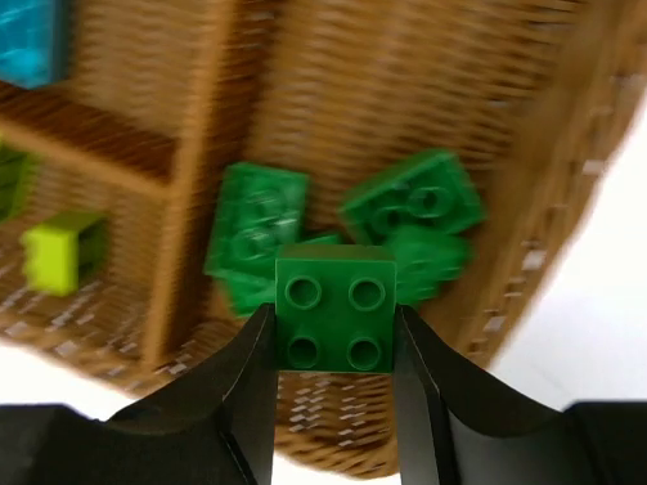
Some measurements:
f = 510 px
Query: Okay, the spot at [390, 89] versus the spot at [46, 345]: which one's closer to the camera?
Result: spot at [390, 89]
Query: Where along the depth axis is the spot at [44, 270], counting from the camera? Answer in inches. Just the number.
Result: 9.7
Query: So how far away from us is the spot at [48, 282] in this picture? Answer in inches. Just the number.
Result: 9.8
Query: What depth does the camera see the spot at [296, 367] at? Answer in inches. Just the number.
Result: 5.3
